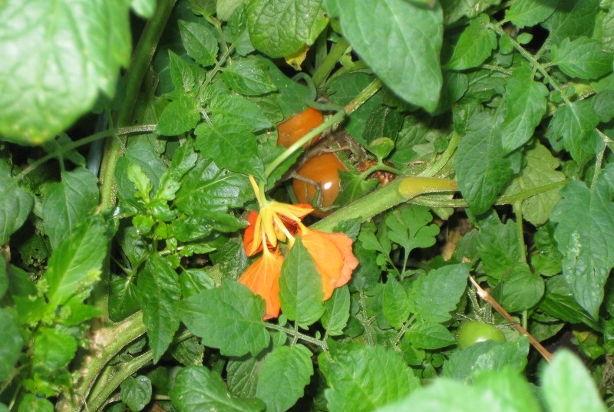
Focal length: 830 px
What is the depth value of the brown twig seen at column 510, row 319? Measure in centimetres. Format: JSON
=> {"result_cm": 43.8}
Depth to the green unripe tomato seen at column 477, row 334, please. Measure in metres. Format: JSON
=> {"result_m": 0.426}
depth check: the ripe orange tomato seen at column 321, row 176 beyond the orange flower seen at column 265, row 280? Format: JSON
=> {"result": true}
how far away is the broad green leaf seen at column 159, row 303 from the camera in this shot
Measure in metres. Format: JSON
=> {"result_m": 0.386}
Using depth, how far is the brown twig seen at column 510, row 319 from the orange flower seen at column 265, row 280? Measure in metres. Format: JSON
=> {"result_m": 0.137}
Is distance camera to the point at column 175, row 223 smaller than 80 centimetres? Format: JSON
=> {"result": true}
